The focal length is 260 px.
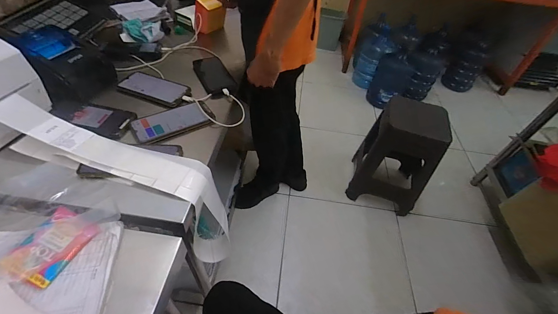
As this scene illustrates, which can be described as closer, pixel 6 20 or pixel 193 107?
pixel 193 107

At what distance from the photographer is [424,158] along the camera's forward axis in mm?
1145

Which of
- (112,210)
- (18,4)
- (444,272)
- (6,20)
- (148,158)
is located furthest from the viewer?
(444,272)

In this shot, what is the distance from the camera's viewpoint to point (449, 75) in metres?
2.15

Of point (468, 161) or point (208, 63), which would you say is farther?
point (468, 161)

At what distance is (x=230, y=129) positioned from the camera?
1.28m

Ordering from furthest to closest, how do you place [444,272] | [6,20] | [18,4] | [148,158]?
[444,272], [18,4], [6,20], [148,158]

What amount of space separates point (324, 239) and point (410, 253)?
0.47 m

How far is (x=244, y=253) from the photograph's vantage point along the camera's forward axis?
119.0 centimetres

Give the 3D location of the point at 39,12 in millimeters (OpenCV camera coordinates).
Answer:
(-685, -414, 744)

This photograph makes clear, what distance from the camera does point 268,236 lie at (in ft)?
4.17

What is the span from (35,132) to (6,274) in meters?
0.24

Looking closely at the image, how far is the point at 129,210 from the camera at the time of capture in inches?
17.12

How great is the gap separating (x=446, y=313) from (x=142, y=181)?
51.7 cm

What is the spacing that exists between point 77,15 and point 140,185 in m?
0.72

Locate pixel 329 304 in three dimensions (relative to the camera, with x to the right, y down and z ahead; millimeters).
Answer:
(212, 613, 1081)

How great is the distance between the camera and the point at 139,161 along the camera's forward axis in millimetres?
493

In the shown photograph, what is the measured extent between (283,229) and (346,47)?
1.94 meters

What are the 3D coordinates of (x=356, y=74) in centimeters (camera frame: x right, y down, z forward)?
(68.8, -72.9, 230.0)

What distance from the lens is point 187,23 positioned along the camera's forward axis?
0.91 meters

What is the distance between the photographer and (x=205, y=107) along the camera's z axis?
623 millimetres

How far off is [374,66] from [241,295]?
195.8cm

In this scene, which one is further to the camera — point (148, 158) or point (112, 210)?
point (148, 158)
